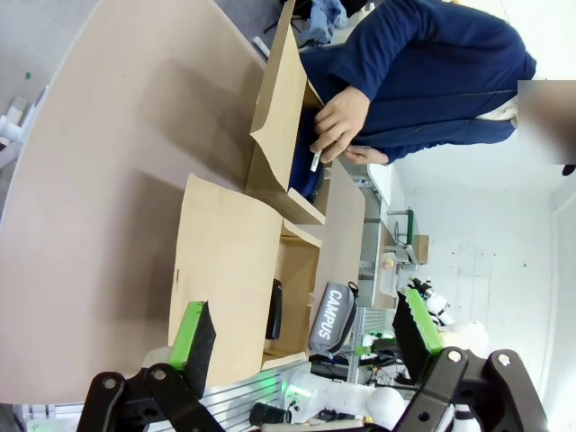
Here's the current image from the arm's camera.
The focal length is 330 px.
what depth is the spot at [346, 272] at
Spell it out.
Forty-three inches.
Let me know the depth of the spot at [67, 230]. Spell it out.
Eleven inches.
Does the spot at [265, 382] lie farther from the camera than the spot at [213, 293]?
Yes.
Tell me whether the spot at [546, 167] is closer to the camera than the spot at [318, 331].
No.
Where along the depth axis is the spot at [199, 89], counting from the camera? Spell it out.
Eighteen inches.
